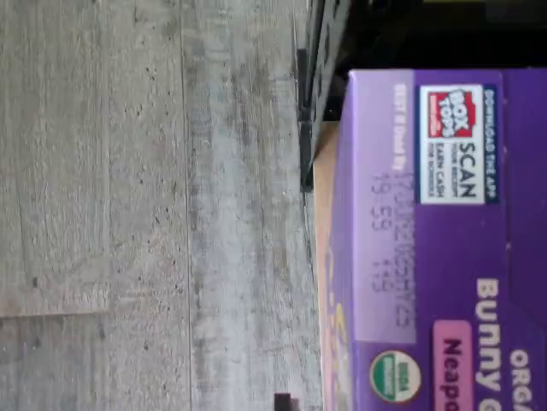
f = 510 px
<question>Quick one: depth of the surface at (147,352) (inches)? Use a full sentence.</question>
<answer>The surface at (147,352) has a depth from the camera of 14.5 in.</answer>
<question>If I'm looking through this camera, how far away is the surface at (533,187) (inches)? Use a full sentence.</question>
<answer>Looking through the camera, the surface at (533,187) is about 4.2 in away.</answer>
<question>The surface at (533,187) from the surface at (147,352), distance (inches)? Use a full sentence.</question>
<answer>Between the surface at (533,187) and the surface at (147,352), the distance is 12.5 in.</answer>
